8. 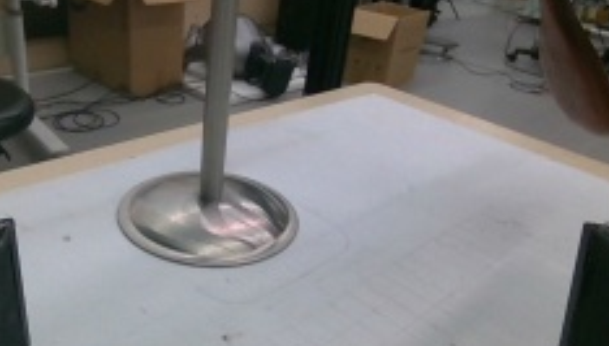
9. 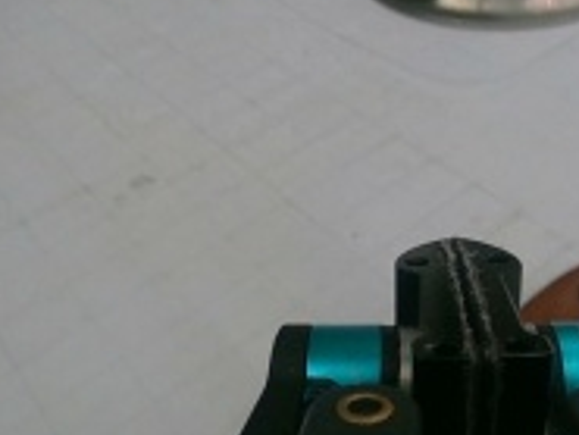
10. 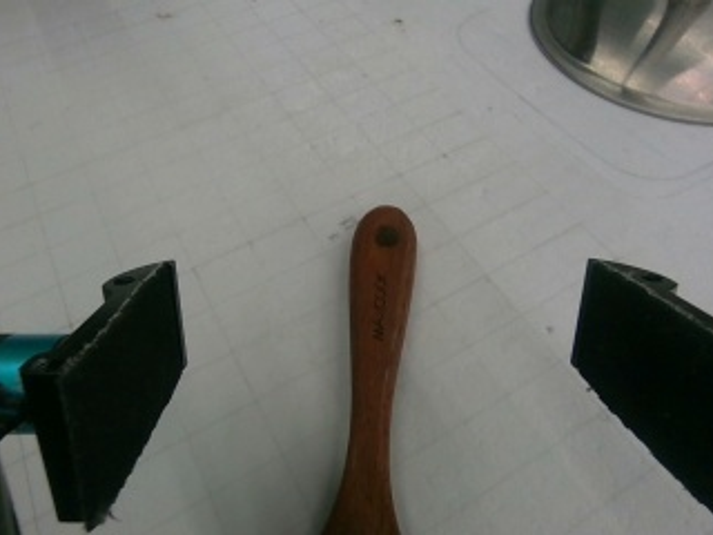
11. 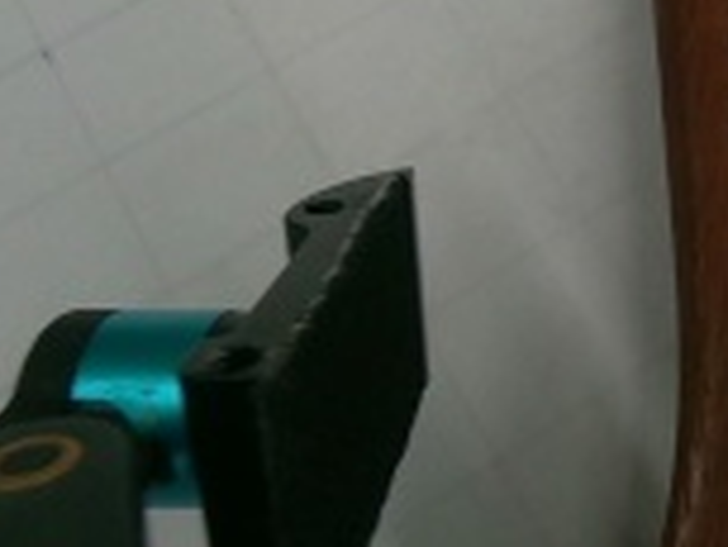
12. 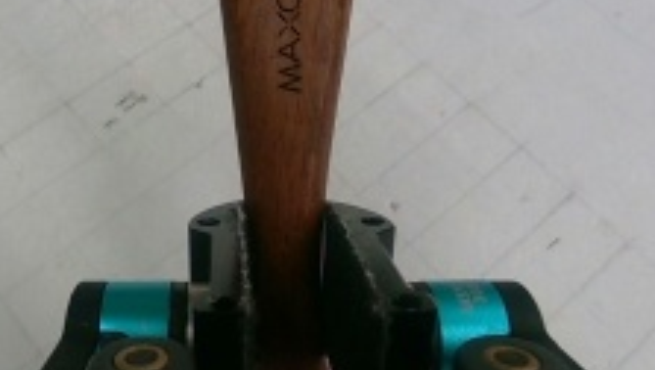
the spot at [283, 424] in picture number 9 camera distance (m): 0.07
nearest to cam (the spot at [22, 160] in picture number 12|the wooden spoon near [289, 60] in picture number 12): wooden spoon near [289, 60] in picture number 12
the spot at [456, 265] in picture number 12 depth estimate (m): 0.18
